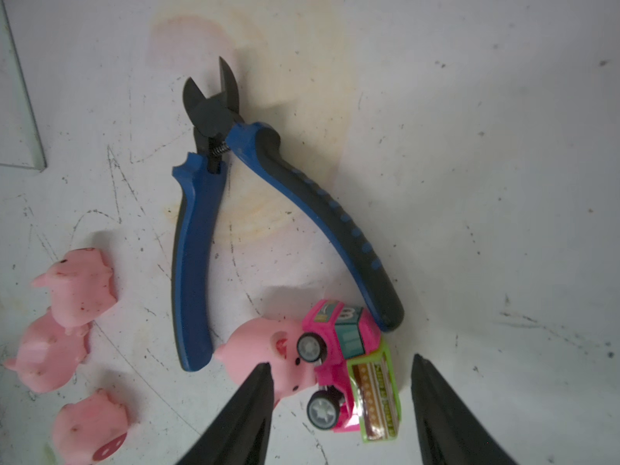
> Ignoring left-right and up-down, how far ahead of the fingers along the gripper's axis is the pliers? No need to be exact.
Only counting the approach direction, the pliers are forward of the fingertip plane by 0.04 meters.
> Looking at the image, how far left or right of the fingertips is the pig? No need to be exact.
I need to move sideways to line up with the pig, and the move is 0.03 meters to the left.
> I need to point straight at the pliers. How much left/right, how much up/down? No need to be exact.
The horizontal and vertical correction to target the pliers is 0.02 meters to the left and 0.05 meters up.
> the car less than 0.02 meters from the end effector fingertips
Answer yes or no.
yes
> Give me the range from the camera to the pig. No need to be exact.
Relative to the camera, the pig sits at a depth of 0.11 meters.
